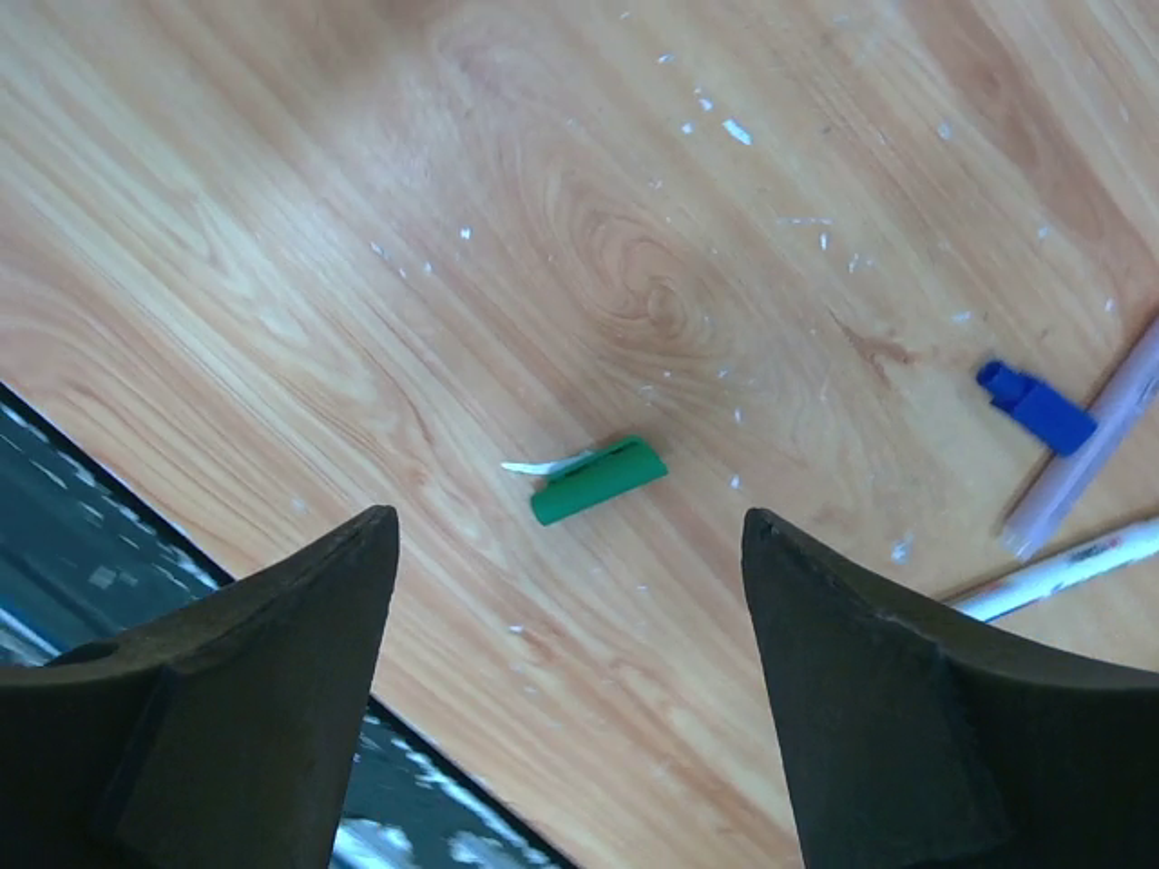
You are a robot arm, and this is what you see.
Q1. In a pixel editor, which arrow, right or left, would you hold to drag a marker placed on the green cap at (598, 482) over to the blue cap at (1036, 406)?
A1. right

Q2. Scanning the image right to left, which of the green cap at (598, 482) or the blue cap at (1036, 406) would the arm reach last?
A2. the green cap

